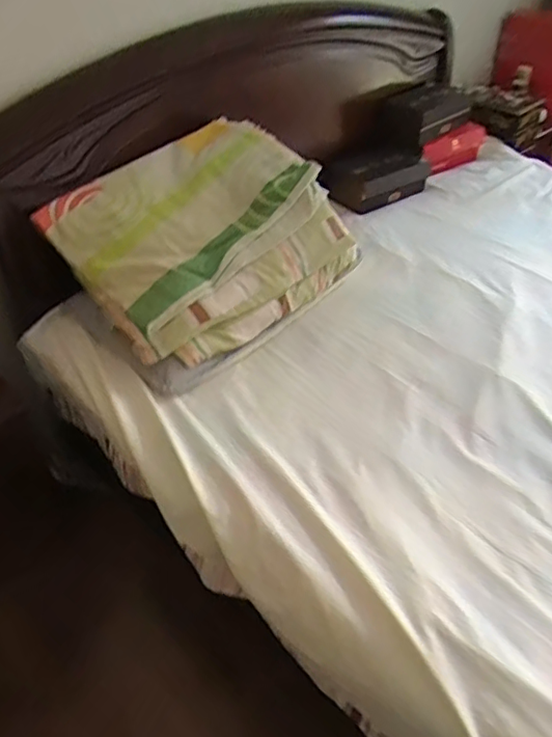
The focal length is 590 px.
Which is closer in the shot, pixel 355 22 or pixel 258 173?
pixel 258 173

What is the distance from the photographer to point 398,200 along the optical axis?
2.092 meters

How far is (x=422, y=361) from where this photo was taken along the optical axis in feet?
4.605

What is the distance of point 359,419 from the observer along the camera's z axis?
4.096 feet

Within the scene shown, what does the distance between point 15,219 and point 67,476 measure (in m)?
0.662

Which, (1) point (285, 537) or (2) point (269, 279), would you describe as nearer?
(1) point (285, 537)

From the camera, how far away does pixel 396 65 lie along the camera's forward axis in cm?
225.8

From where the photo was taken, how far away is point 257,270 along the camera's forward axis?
4.488 ft

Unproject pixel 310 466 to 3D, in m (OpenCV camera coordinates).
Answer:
(0.068, 0.192, 1.146)

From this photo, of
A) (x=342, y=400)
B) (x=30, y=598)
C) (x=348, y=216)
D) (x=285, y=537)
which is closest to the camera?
(x=285, y=537)

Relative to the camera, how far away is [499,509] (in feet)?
3.532

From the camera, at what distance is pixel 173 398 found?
1.287 m

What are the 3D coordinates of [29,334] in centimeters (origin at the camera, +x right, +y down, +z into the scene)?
(-62.2, -8.5, 148.0)

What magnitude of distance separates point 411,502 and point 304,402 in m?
0.346

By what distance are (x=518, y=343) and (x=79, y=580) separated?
4.293 feet

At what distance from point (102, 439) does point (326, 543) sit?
626 mm

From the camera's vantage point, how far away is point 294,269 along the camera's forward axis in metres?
1.410

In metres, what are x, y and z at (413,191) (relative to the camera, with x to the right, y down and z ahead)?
(0.514, -0.662, 2.192)

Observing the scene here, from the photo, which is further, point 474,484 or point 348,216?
point 348,216

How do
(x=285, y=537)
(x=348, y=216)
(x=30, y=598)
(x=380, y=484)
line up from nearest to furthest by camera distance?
1. (x=285, y=537)
2. (x=380, y=484)
3. (x=30, y=598)
4. (x=348, y=216)

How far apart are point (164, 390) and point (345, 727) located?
79.2 centimetres

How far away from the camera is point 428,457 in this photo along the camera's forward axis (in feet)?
3.848

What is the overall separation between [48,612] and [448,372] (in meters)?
1.198
